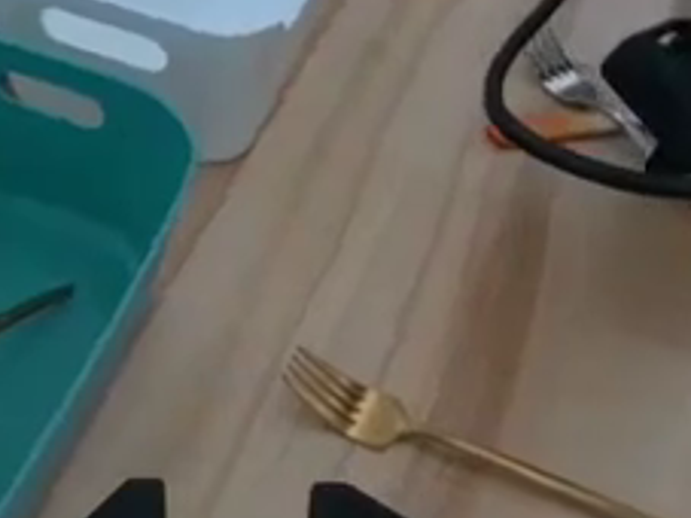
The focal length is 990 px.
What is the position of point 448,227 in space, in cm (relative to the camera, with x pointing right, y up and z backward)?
(4.4, 1.3, -46.0)

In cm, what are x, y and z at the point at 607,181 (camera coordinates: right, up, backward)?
(9.8, 2.9, -40.9)

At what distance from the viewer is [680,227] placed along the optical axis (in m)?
0.482

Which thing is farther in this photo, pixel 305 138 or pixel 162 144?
pixel 305 138

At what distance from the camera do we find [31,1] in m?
0.407

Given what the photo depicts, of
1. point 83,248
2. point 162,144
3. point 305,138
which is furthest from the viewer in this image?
point 305,138

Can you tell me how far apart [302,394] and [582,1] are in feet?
0.975

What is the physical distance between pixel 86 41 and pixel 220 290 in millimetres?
119

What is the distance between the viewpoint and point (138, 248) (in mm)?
408

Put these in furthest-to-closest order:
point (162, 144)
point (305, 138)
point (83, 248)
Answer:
point (305, 138) > point (83, 248) > point (162, 144)

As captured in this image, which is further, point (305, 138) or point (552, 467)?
point (305, 138)

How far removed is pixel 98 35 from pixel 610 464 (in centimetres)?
26.7

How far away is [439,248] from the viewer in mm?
451

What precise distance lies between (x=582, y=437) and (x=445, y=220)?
115 millimetres

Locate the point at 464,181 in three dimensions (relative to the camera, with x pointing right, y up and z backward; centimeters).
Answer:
(5.2, 3.5, -47.9)

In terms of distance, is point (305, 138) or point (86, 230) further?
point (305, 138)

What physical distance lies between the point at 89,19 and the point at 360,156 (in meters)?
0.143

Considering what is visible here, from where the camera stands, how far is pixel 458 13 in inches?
21.74

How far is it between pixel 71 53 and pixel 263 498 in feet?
0.681

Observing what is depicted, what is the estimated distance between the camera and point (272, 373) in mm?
396

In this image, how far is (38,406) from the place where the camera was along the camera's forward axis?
0.364 m

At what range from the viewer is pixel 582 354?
428 millimetres

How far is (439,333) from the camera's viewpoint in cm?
42.2
